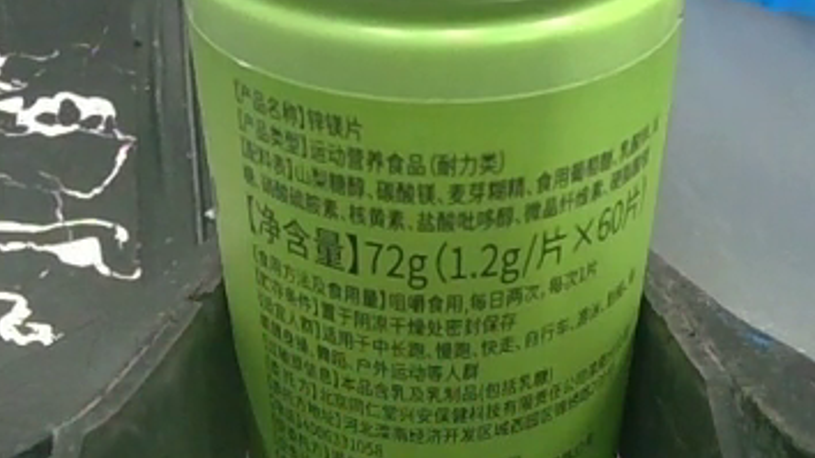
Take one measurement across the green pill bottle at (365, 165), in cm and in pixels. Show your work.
Actual span ~ 4.4 cm
Edge pixels: (208, 165), (659, 165)
Apparent span = 659 - 208 = 451 px
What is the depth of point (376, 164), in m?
0.085
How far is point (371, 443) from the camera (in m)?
0.102
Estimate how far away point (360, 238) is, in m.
0.090
